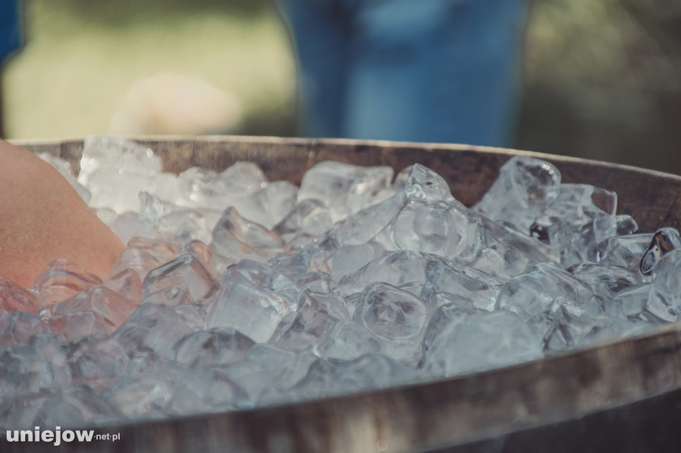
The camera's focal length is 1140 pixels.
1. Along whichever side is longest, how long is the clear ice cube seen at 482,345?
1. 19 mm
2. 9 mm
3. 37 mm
3
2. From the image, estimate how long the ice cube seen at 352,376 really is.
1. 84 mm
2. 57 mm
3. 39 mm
3
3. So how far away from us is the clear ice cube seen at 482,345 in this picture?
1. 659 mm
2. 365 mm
2
